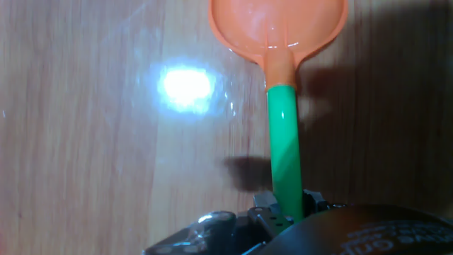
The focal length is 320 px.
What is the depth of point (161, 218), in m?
0.292
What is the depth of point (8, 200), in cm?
29.5
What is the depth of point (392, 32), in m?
0.259
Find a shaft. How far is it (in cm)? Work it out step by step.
Position in the image: (284, 144)
Endpoints: (270, 154), (299, 153)
Apparent size = √((299 − 270)² + (154 − 153)²) = 29 px
Real size ≈ 1.6 cm
Distance = focal length × real size ÷ apparent size = 320 × 1.6 ÷ 29 = 17.7 cm
